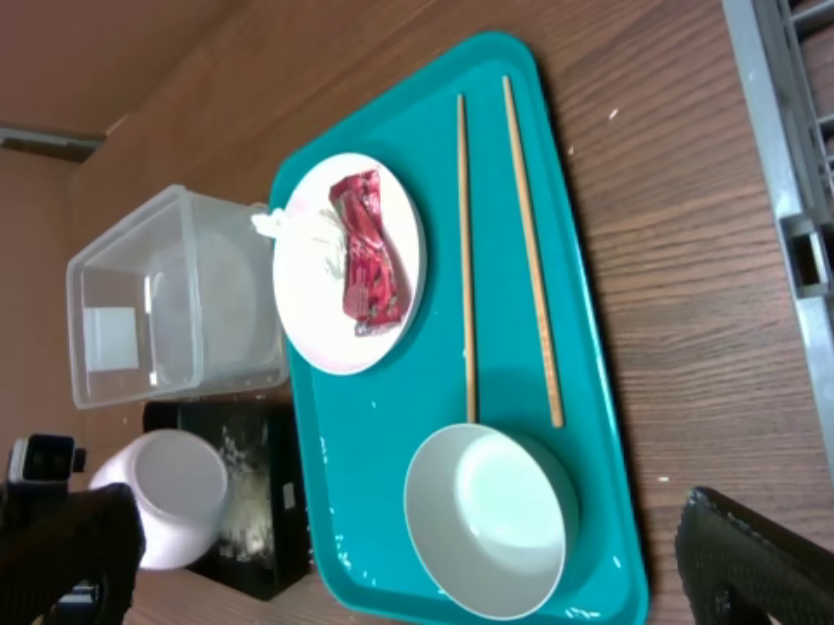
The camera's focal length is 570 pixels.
<question>Could you tell me how far to the left or right the teal tray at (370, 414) is from the fingers in centimetres? Round it. Digits only. Count right as positive.</question>
<answer>-3</answer>
<question>Does the small white plate at (339, 353) lie closer than 20 centimetres to the tips of the claw? Reply YES or NO.</question>
<answer>NO</answer>
<question>how much further does the gripper need to advance to be level with the teal tray
I need it in centimetres. Round it. Digits only.</question>
<answer>33</answer>
